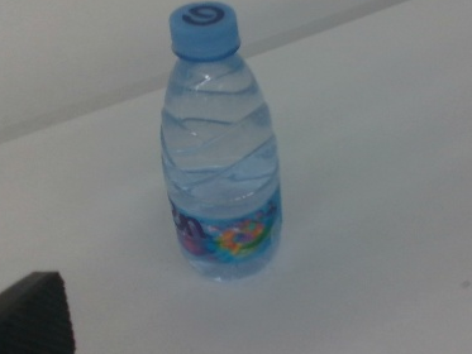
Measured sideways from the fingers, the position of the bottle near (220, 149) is 2.9 cm left.
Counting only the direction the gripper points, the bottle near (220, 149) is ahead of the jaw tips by 17.6 cm.
